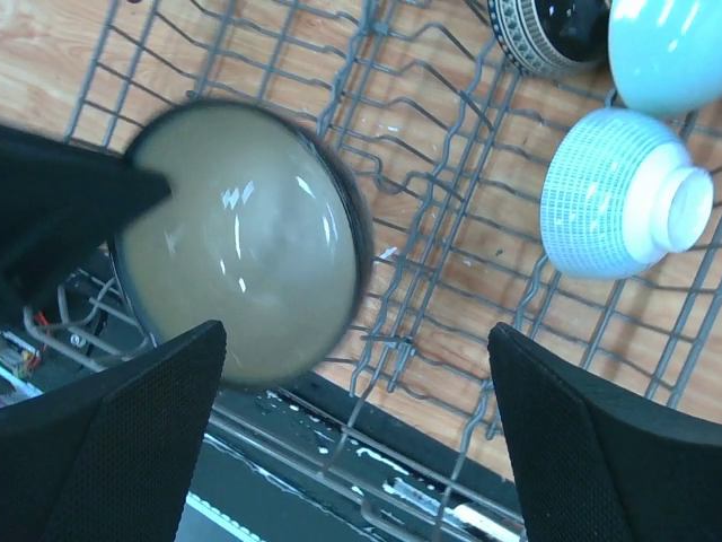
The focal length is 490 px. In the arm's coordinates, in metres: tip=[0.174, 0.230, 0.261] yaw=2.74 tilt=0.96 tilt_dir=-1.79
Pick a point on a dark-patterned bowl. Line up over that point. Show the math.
Dark-patterned bowl: pixel (549, 28)
Spot straight below the gripper: (444, 313)
Gap right in the picture ≈ 0.075 m
Gap up in the picture ≈ 0.175 m
Picture right, in the arm's axes = (cos(yaw), sin(yaw)) = (cos(2.74), sin(2.74)) = (-0.920, 0.391)
Picture up, in the arm's axes = (-sin(yaw), cos(yaw)) = (-0.391, -0.920)
Move = gap right × picture right + gap up × picture up = 0.075 × (-0.920, 0.391) + 0.175 × (-0.391, -0.920) = (-0.137, -0.132) m
New position = tip + move = (0.174, 0.230) + (-0.137, -0.132) = (0.037, 0.098) m
Distance to move = √((-0.137)² + (-0.132)²) = 0.190 m
Lined up before the move (within 0.02 m)? 0.190 ≥ 0.02, so no
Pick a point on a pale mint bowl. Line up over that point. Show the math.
Pale mint bowl: pixel (690, 45)
Spot straight below the gripper: (444, 313)
Gap right in the picture ≈ 0.149 m
Gap up in the picture ≈ 0.151 m
Picture right, in the arm's axes = (cos(yaw), sin(yaw)) = (cos(2.74), sin(2.74)) = (-0.920, 0.391)
Picture up, in the arm's axes = (-sin(yaw), cos(yaw)) = (-0.391, -0.920)
Move = gap right × picture right + gap up × picture up = 0.149 × (-0.920, 0.391) + 0.151 × (-0.391, -0.920) = (-0.196, -0.081) m
New position = tip + move = (0.174, 0.230) + (-0.196, -0.081) = (-0.022, 0.149) m
Distance to move = √((-0.196)² + (-0.081)²) = 0.212 m
Lined up before the move (within 0.02 m)? 0.212 ≥ 0.02, so no
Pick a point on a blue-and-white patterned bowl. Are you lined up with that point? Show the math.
Blue-and-white patterned bowl: pixel (623, 192)
Spot straight below the gripper: (444, 313)
Gap right in the picture ≈ 0.110 m
Gap up in the picture ≈ 0.069 m
Picture right, in the arm's axes = (cos(yaw), sin(yaw)) = (cos(2.74), sin(2.74)) = (-0.920, 0.391)
Picture up, in the arm's axes = (-sin(yaw), cos(yaw)) = (-0.391, -0.920)
Move = gap right × picture right + gap up × picture up = 0.110 × (-0.920, 0.391) + 0.069 × (-0.391, -0.920) = (-0.128, -0.020) m
New position = tip + move = (0.174, 0.230) + (-0.128, -0.020) = (0.046, 0.210) m
Distance to move = √((-0.128)² + (-0.020)²) = 0.130 m
Lined up (within 0.02 m)? 0.130 ≥ 0.02, so no
